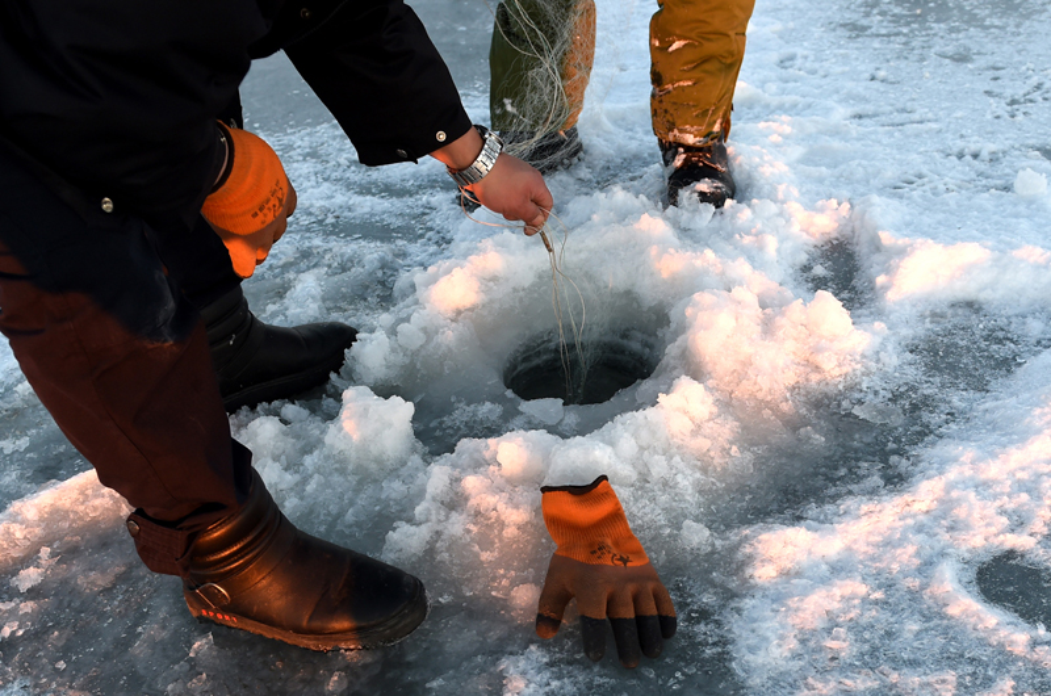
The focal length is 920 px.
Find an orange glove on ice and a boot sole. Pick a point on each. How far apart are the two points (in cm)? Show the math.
Orange glove on ice: at (602, 575), depth ≈ 104.8 cm
Boot sole: at (326, 641), depth ≈ 104.6 cm
Gap across the image ≈ 32.2 cm
Depth gap = 104.8 - 104.6 = 0.2 cm
Total distance = sqrt(gap across the image^2 + depth gap^2) = sqrt(32.2^2 + 0.2^2) = 32.2 cm
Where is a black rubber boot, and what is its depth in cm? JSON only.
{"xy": [296, 585], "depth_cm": 104.4}
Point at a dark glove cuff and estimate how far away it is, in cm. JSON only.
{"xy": [576, 487], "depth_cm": 113.3}
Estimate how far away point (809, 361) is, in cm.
136.7
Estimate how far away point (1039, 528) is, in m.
1.096
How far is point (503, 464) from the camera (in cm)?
120.3
